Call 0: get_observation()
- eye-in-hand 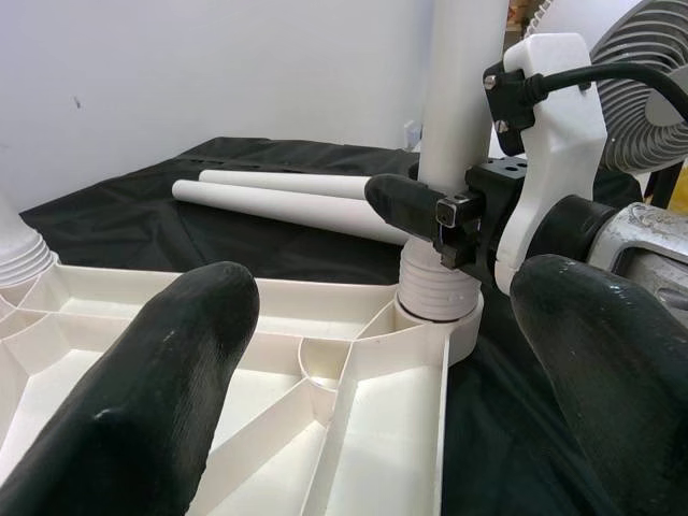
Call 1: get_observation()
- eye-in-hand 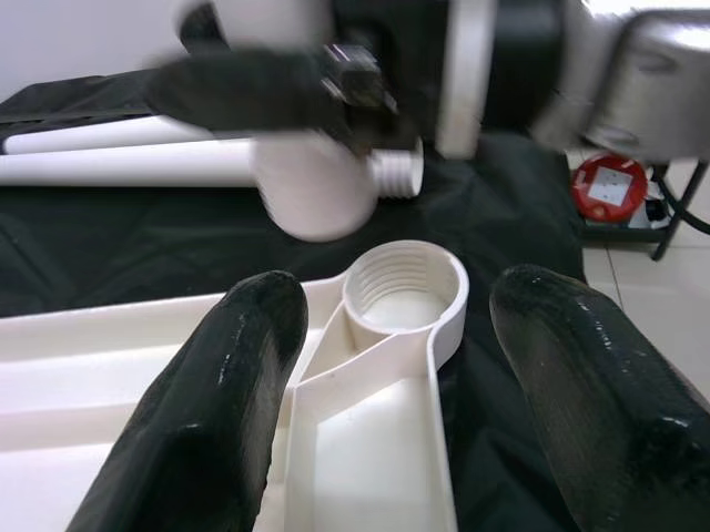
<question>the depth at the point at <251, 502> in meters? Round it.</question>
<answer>0.07 meters.</answer>
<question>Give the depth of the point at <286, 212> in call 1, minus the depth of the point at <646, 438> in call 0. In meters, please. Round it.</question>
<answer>0.20 meters.</answer>
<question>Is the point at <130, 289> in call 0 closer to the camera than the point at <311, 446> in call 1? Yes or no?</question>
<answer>No.</answer>
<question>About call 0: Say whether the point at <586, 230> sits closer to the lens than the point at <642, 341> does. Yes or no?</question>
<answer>No.</answer>
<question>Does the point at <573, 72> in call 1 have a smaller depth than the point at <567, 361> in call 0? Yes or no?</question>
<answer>No.</answer>
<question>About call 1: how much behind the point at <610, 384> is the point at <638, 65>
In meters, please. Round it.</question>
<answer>0.05 meters.</answer>
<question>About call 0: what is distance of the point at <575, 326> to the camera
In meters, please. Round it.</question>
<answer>0.08 meters.</answer>
